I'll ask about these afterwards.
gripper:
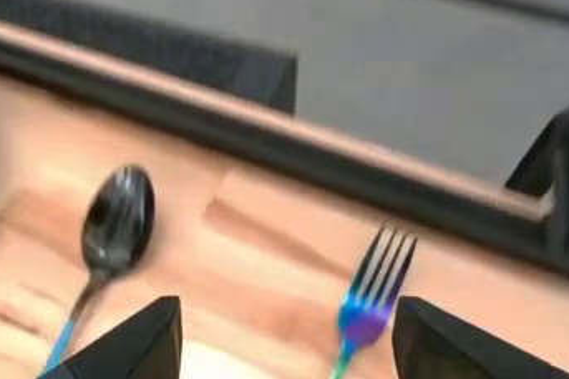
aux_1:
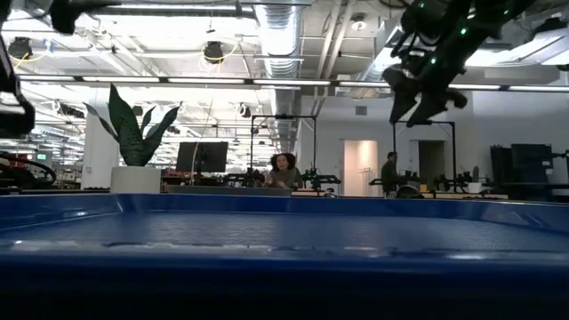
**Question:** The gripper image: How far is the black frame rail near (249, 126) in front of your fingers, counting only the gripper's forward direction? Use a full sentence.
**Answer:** The fingertips would draw level with the black frame rail near (249, 126) after a forward move of 0.240 meters.

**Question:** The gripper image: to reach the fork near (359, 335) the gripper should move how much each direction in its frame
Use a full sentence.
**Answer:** In the end effector's own frame, reaching the fork near (359, 335) takes a move of 0.053 meters to the right, 0.094 meters down and 0.146 meters forward.

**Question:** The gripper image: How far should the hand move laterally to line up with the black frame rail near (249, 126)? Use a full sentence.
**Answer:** The horizontal offset in the image from the tool tip to the black frame rail near (249, 126) is 0.003 meters to the left.

